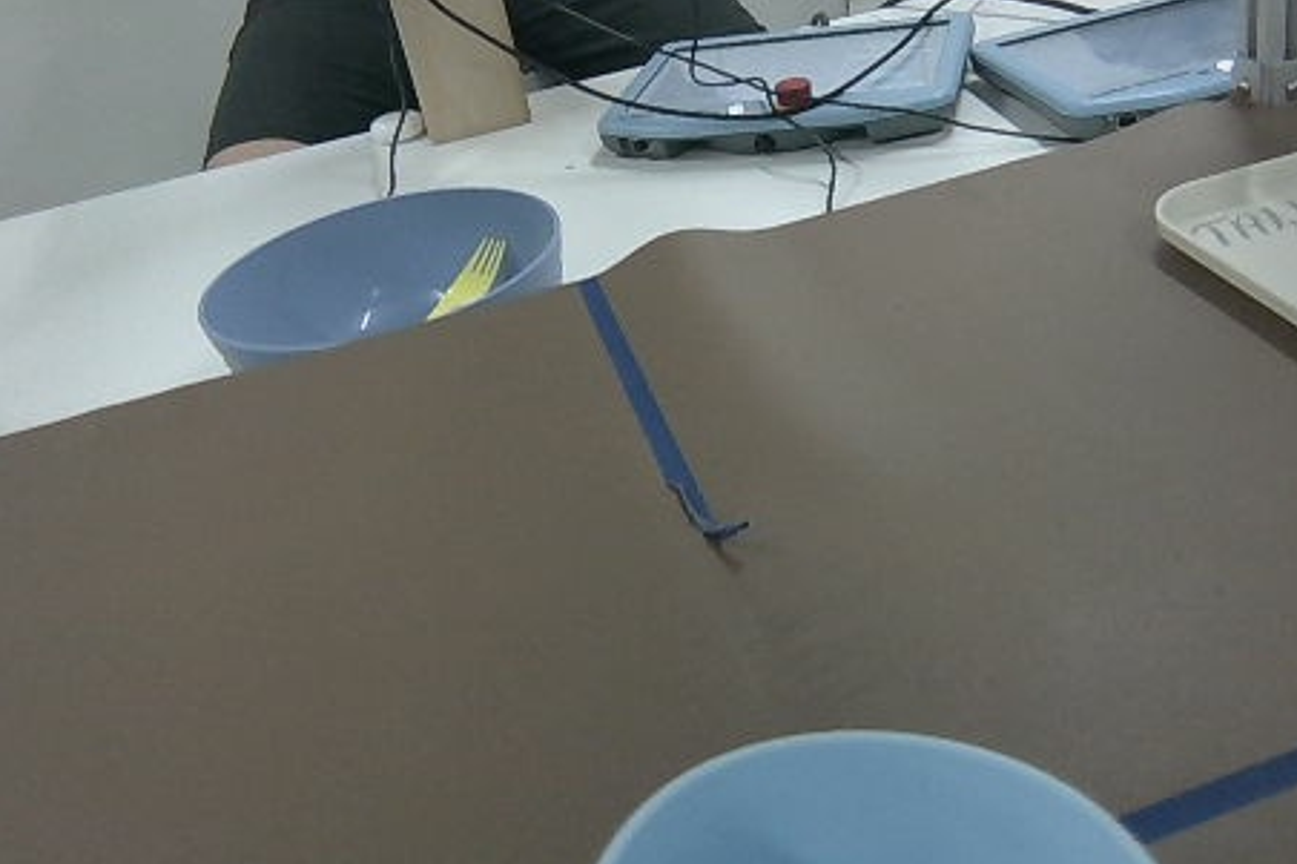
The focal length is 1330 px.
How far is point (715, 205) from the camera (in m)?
0.971
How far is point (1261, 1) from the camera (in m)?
0.681
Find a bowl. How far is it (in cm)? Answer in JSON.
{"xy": [354, 274], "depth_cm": 79.3}
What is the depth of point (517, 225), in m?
0.784
